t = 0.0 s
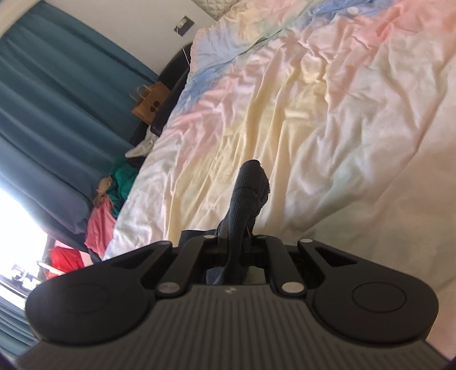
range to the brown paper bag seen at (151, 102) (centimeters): 139.9
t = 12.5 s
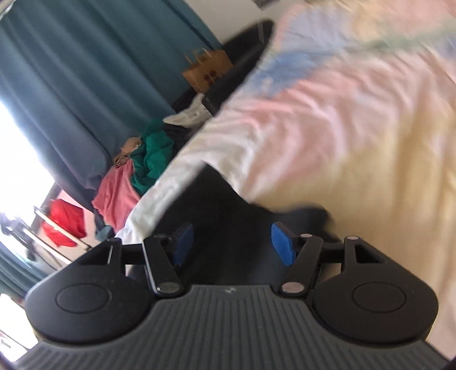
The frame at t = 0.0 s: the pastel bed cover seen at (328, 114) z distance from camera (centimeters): 22.0
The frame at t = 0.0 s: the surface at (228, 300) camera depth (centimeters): 5.2
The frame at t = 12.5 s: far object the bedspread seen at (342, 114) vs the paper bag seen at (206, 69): paper bag
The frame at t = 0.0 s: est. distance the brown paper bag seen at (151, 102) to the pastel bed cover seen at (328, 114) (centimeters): 145.0
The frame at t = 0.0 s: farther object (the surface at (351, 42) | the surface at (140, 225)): surface at (140, 225)
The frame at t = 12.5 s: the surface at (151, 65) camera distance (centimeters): 127.9
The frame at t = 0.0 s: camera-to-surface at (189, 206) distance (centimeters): 35.3
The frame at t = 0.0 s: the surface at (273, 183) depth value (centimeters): 24.0
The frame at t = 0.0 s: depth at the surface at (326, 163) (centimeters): 19.7
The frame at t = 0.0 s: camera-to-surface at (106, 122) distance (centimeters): 140.8
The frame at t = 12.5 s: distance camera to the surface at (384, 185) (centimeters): 17.1
